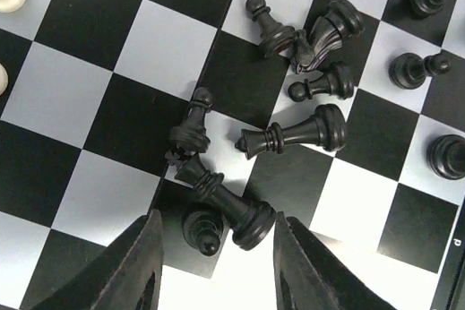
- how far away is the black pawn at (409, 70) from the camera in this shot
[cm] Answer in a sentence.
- The black pawn at (409, 70) has a depth from the camera of 14.3 centimeters.
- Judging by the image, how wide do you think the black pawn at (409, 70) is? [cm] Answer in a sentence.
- In reality, the black pawn at (409, 70) is 1.2 centimeters wide.
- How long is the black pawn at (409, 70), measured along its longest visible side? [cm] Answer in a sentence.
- The physical length of the black pawn at (409, 70) comes to roughly 2.3 centimeters.
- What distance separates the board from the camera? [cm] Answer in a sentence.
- Measured from the camera, the board is 13.6 centimeters away.
